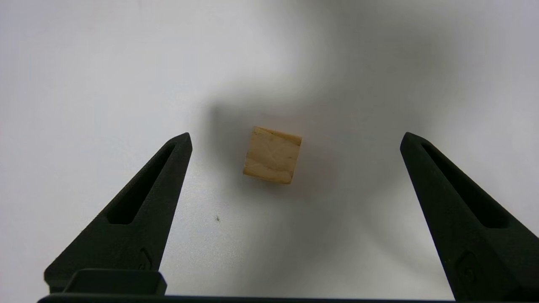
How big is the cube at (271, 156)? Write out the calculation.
True span ≈ 2.5 cm
Edge pixels: (266, 180), (278, 131)
Span in pixels = sqrt((278 - 266)^2 + (180 - 131)^2) = 50 px
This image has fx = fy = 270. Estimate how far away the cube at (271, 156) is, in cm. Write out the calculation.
Depth = focal length * true span / span in pixels = 270 * 2.5 / 50 = 13.5 cm
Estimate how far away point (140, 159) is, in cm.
16.5
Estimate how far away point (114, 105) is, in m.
0.17
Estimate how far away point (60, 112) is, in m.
0.17
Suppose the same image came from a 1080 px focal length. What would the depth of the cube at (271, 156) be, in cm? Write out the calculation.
Depth = focal length * true span / span in pixels = 1080 * 2.5 / 50 = 54.0 cm
